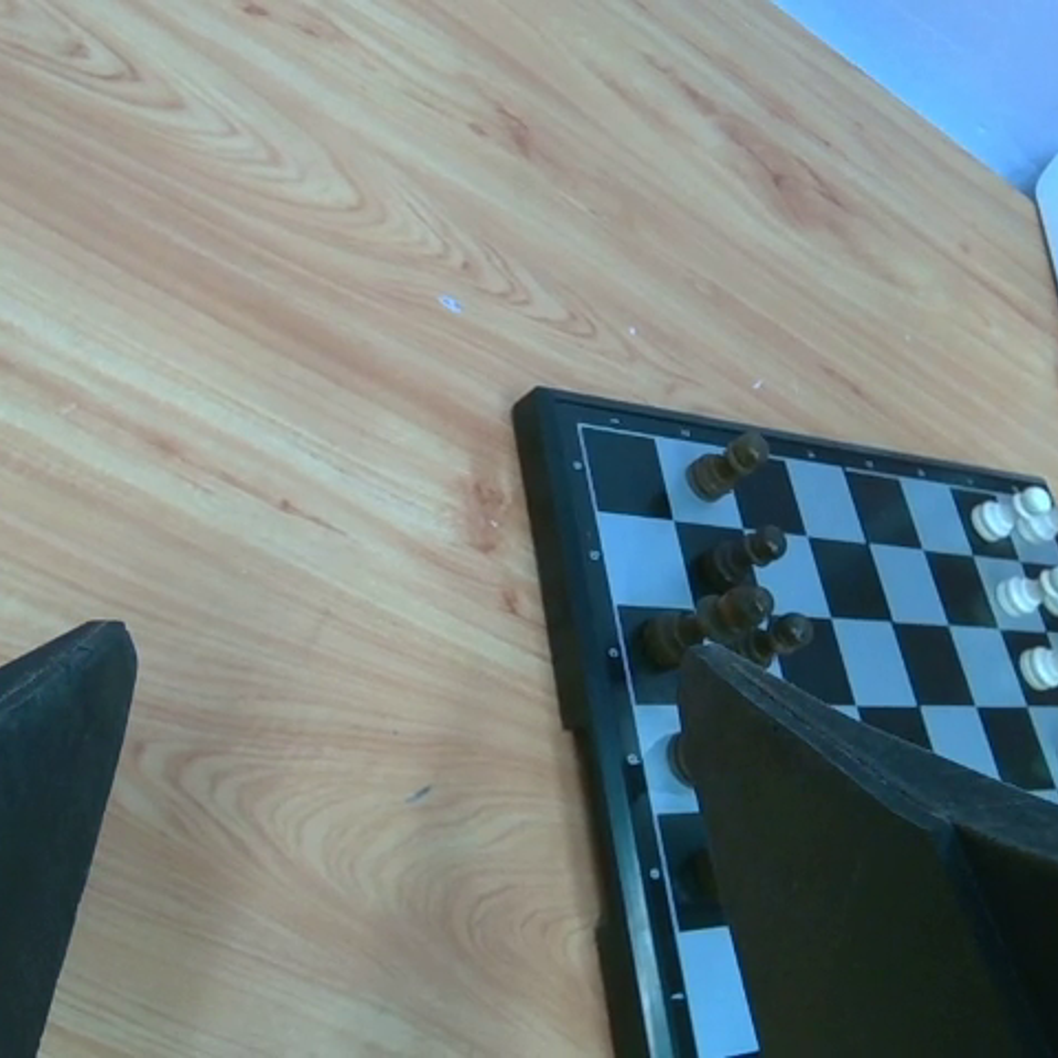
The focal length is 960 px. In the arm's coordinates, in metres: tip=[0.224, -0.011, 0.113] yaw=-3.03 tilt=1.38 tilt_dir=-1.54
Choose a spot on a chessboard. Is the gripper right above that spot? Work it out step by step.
Chessboard: pixel (887, 571)
Where the gripper would land: (222, 796)
Offset right in the picture: about 0.240 m
Offset up in the picture: about 0.108 m
Picture right, in the arm's axes = (cos(yaw), sin(yaw)) = (cos(-3.03), sin(-3.03)) = (-0.994, -0.111)
Picture up, in the arm's axes = (-sin(yaw), cos(yaw)) = (0.111, -0.994)
Move = offset right * picture right + offset up * picture up = 0.240 * (-0.994, -0.111) + 0.108 * (0.111, -0.994) = (-0.227, -0.134) m
New position = tip + move = (0.224, -0.011) + (-0.227, -0.134) = (-0.003, -0.145) m
Length of the move = sqrt((-0.227)^2 + (-0.134)^2) = 0.264 m
Lined up (within 0.02 m)? 0.264 >= 0.02, so no
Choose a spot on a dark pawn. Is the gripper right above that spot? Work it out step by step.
Dark pawn: pixel (717, 472)
Where the gripper would land: (222, 796)
Offset right in the picture: about 0.150 m
Offset up in the picture: about 0.120 m
Picture right, in the arm's axes = (cos(yaw), sin(yaw)) = (cos(-3.03), sin(-3.03)) = (-0.994, -0.111)
Picture up, in the arm's axes = (-sin(yaw), cos(yaw)) = (0.111, -0.994)
Move = offset right * picture right + offset up * picture up = 0.150 * (-0.994, -0.111) + 0.120 * (0.111, -0.994) = (-0.136, -0.136) m
New position = tip + move = (0.224, -0.011) + (-0.136, -0.136) = (0.088, -0.147) m
Length of the move = sqrt((-0.136)^2 + (-0.136)^2) = 0.192 m
Lined up (within 0.02 m)? 0.192 >= 0.02, so no
